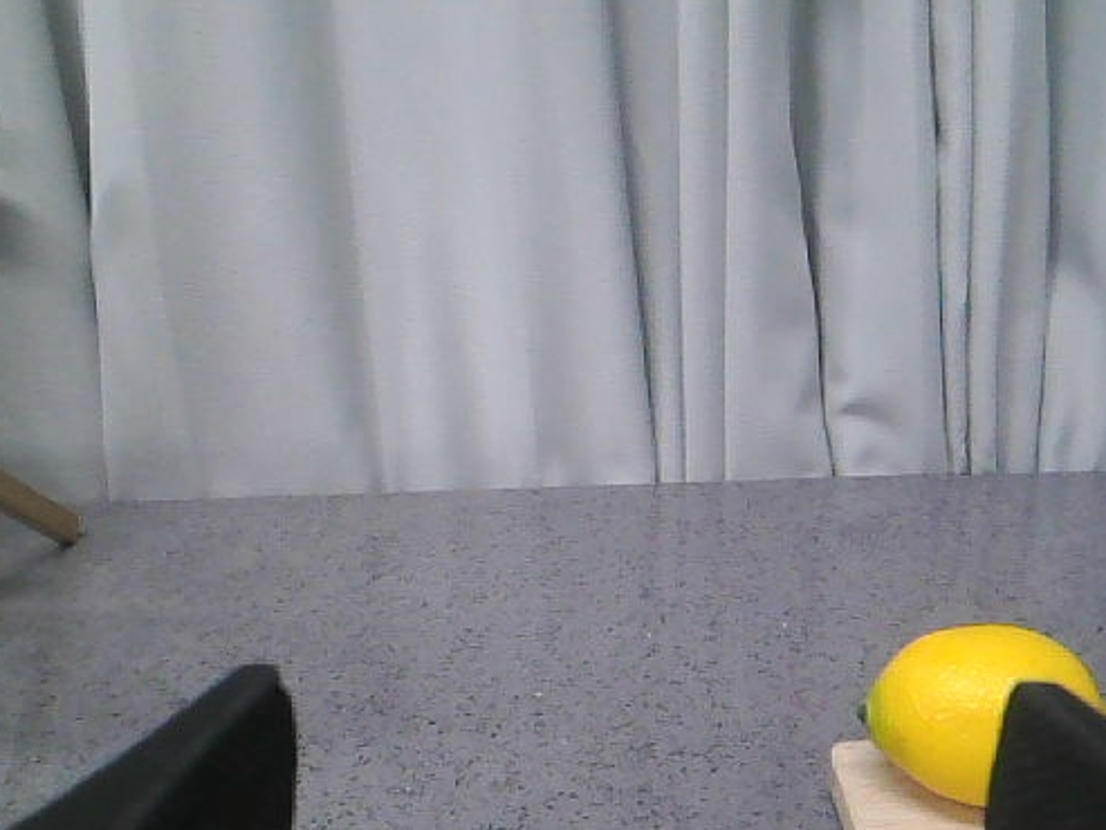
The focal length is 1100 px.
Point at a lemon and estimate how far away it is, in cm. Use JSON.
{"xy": [936, 703], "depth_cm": 40.1}
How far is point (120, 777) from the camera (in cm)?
8.8
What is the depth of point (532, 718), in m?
0.511
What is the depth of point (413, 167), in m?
0.694
